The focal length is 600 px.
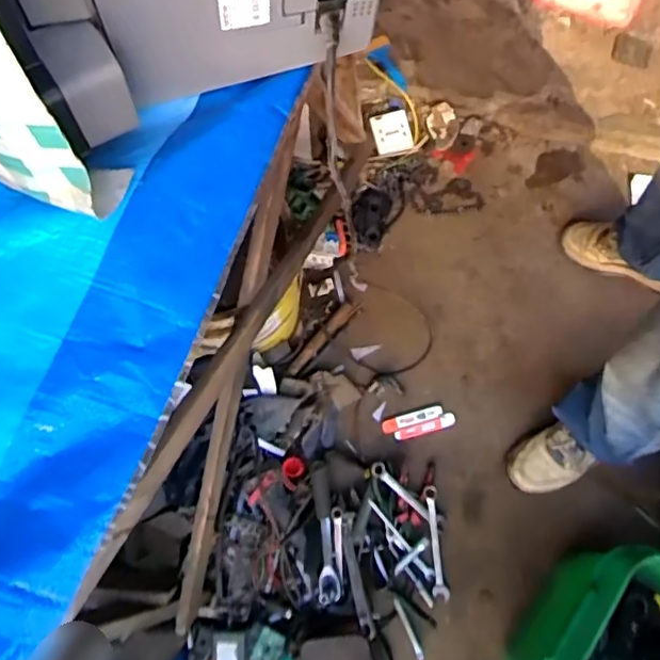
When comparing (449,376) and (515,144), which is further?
(515,144)

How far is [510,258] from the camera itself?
123.9 cm

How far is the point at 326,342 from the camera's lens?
120.6 centimetres

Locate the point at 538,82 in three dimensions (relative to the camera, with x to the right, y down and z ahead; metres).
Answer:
(0.451, -0.534, 1.287)

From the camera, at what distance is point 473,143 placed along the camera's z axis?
130.8 cm

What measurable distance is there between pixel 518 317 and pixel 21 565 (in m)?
1.090

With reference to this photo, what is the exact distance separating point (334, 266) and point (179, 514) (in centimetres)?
56.2

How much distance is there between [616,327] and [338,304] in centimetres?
54.3

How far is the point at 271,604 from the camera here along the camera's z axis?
3.309ft

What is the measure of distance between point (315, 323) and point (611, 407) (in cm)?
57.8

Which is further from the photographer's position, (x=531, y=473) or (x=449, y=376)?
(x=449, y=376)

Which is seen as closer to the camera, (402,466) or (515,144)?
(402,466)

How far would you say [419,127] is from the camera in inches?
51.83

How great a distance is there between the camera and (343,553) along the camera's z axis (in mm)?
1032

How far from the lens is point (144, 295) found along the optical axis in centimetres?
37.2

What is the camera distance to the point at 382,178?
128.6 centimetres

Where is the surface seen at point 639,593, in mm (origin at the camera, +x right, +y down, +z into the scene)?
(687, 585, 1326)

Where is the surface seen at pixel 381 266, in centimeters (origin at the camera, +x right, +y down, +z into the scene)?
(10.8, -13.5, 126.3)

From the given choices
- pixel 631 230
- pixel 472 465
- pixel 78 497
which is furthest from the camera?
pixel 472 465

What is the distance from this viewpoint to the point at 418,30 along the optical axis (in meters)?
1.340

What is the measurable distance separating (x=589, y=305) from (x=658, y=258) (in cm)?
21.0

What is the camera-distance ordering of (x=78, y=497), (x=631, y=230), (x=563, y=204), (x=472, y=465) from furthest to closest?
1. (x=563, y=204)
2. (x=472, y=465)
3. (x=631, y=230)
4. (x=78, y=497)
